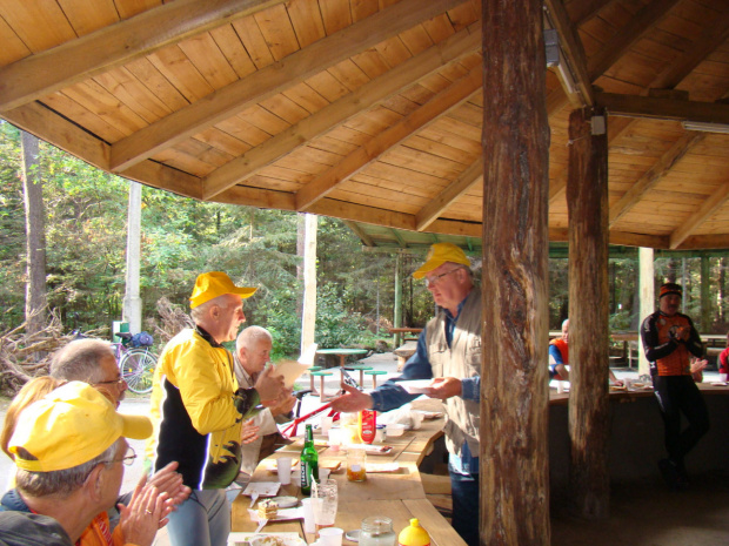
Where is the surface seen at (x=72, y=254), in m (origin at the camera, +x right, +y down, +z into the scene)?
(-9.46, -0.61, 19.48)

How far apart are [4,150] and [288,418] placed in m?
18.3

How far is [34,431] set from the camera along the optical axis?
170 cm

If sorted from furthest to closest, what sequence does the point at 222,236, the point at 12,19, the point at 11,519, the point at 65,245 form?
the point at 222,236 → the point at 65,245 → the point at 12,19 → the point at 11,519

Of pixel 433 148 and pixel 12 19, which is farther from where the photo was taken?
pixel 433 148

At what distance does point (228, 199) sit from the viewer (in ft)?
17.7

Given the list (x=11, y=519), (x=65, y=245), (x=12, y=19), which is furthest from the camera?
(x=65, y=245)

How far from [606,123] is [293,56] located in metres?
2.84

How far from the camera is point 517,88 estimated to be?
282 centimetres

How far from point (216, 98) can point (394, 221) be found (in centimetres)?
361

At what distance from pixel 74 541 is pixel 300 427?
4.85 meters

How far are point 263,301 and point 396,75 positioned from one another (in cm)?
1777

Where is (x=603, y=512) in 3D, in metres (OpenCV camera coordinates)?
(2.10, 2.11, 5.30)

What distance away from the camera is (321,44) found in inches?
146

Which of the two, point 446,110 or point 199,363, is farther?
point 446,110

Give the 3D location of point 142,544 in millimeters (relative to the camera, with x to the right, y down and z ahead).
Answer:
(-752, 922, 2043)

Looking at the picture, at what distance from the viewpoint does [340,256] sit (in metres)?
26.7

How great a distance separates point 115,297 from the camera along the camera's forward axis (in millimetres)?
19484

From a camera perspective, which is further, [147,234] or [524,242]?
[147,234]

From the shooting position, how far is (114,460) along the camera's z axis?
191 centimetres

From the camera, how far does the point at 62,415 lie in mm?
1749

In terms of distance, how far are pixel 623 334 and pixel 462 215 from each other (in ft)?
34.9

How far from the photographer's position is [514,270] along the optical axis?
2715mm
